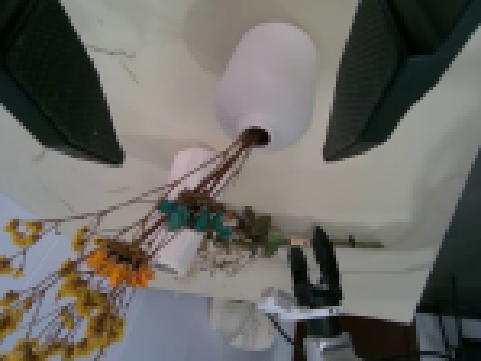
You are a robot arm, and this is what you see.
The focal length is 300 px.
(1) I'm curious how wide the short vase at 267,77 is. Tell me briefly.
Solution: Measured across, the short vase at 267,77 comes to 7.1cm.
